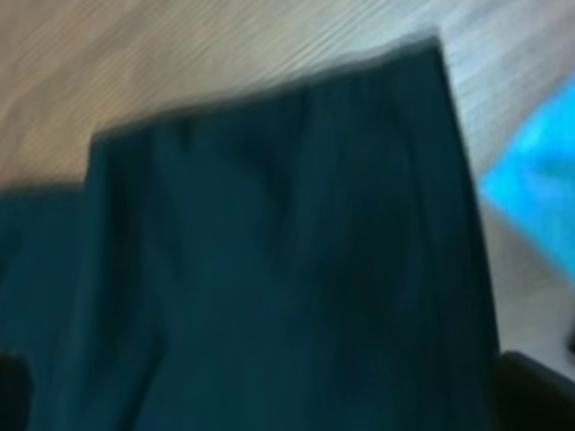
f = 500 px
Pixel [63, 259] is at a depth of 28 cm.
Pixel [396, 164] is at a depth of 21 cm.
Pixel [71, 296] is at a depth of 29 cm.
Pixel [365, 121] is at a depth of 21 cm.
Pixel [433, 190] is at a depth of 21 cm.
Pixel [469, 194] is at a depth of 20 cm.
